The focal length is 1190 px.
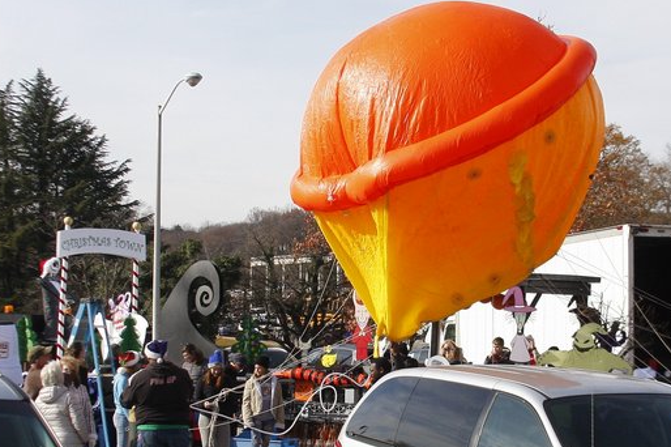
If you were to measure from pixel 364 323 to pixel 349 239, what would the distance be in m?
7.27

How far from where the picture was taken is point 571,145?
14.5 meters

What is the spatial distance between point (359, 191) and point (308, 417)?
5633 millimetres

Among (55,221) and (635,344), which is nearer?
(635,344)

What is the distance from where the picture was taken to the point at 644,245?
2067 cm

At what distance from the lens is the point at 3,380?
7.66m

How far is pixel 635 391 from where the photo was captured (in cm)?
827

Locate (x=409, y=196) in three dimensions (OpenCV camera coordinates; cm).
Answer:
(87, -31, 1392)

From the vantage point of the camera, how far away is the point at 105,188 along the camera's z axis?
5862 cm

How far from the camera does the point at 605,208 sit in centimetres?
4726

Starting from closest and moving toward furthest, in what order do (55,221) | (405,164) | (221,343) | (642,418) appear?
(642,418) < (405,164) < (221,343) < (55,221)

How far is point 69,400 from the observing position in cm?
1205

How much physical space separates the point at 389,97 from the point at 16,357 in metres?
7.30

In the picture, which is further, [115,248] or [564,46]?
[115,248]

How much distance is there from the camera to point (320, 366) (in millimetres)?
23696

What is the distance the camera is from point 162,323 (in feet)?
73.9

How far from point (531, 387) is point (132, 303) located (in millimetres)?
13476

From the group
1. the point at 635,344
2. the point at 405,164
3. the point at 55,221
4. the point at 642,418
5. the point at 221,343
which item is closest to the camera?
the point at 642,418

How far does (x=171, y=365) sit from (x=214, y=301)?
1060 cm

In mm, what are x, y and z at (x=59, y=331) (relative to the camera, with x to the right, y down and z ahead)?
(-4367, 1709, 18891)

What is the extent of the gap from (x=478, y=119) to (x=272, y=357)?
19.2 meters

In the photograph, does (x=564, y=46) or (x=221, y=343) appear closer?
(x=564, y=46)

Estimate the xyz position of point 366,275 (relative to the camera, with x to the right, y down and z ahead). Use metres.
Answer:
(0.40, 0.66, 15.24)
